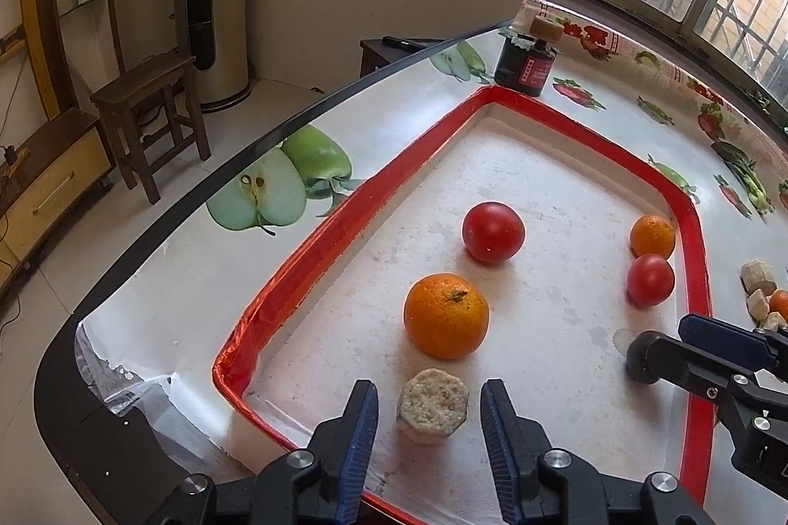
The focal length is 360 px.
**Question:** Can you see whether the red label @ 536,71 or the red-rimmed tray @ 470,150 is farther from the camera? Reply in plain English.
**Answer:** I'd go with the red label.

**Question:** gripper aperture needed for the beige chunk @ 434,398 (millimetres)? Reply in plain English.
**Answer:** The beige chunk @ 434,398: about 23 mm.

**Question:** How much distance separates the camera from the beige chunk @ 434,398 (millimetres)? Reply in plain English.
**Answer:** It's roughly 118 mm from the lens.

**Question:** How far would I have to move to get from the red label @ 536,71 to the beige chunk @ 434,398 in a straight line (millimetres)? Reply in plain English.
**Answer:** The distance is about 355 mm.

